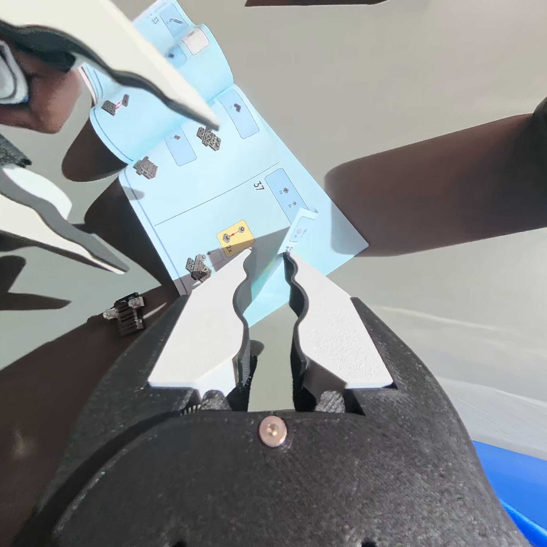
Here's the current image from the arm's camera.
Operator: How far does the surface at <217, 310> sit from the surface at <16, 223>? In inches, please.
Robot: approximately 4.3 inches
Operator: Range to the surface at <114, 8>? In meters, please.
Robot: approximately 0.094 meters
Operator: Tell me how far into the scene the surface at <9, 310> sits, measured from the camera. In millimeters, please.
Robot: approximately 223 millimeters
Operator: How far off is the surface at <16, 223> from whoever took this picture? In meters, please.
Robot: approximately 0.109 meters
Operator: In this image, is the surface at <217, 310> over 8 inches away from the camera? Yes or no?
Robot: no
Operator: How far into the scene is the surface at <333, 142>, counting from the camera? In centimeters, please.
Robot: approximately 18.3 centimeters
